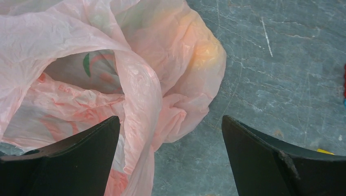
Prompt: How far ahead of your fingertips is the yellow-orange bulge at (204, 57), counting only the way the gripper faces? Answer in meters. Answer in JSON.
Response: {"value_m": 0.121}

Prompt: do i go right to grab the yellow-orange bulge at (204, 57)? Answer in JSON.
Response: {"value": true}

